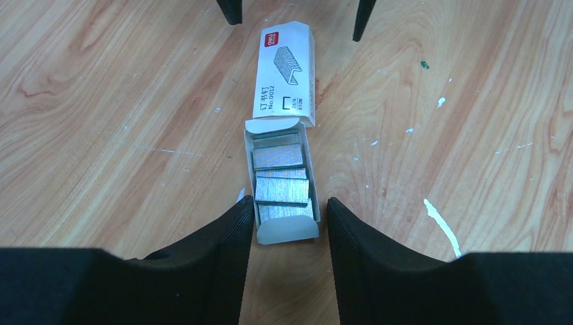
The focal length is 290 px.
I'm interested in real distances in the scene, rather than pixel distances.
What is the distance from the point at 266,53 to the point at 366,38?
0.222ft

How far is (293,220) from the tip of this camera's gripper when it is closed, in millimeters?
12

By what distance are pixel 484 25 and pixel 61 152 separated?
27.0 centimetres

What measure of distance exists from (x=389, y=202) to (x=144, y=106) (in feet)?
0.51

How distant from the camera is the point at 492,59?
0.17 metres

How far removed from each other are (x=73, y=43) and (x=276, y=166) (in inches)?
6.58

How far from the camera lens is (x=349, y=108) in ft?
0.55

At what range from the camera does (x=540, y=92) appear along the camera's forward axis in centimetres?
16.5

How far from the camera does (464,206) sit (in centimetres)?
15.0

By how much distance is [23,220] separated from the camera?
0.531 ft

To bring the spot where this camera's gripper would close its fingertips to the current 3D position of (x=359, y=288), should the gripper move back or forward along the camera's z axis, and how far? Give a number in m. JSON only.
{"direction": "back", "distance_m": 0.075}

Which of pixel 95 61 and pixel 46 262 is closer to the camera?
pixel 46 262

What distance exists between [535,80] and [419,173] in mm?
91

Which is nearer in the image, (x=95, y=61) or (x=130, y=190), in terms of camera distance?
(x=130, y=190)

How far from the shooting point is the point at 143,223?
0.16 m

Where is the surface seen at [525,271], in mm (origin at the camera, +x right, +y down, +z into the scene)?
(27, 12, 33)

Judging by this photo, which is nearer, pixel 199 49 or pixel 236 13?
pixel 236 13

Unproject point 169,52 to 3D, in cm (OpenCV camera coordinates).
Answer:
(-7.9, -7.3, 18.7)

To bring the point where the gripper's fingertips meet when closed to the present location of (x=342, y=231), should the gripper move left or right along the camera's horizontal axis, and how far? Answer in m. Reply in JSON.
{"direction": "right", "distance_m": 0.018}

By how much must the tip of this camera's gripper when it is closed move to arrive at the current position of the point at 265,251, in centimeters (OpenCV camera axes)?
(-1.3, 2.6, 0.1)

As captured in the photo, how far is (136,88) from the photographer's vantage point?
0.18 m

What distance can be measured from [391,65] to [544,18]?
0.329ft

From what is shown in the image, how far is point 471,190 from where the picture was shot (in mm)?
152

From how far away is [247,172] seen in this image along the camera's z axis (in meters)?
0.16

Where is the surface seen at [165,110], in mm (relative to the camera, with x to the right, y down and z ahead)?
(-76, -33, 176)

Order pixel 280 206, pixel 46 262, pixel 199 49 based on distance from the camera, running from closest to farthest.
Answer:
pixel 46 262 → pixel 280 206 → pixel 199 49

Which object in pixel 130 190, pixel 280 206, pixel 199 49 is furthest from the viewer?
pixel 199 49
